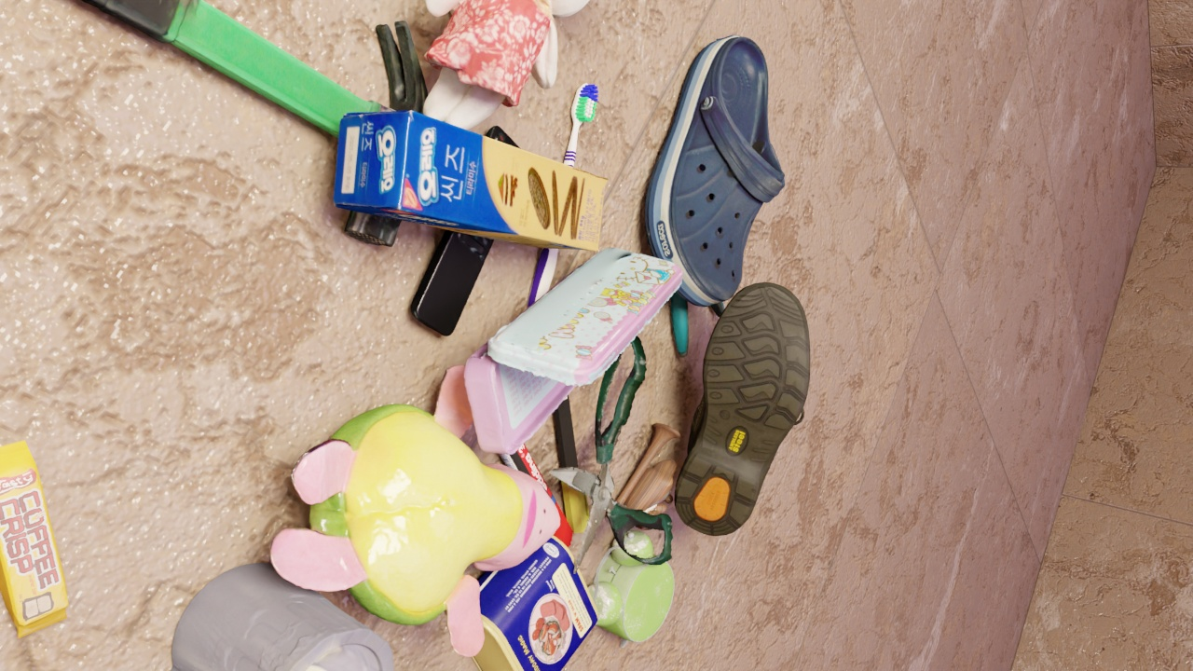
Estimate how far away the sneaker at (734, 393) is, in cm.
81.3
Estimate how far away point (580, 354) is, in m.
0.57
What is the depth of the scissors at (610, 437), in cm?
72.7
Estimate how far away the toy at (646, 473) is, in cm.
80.0
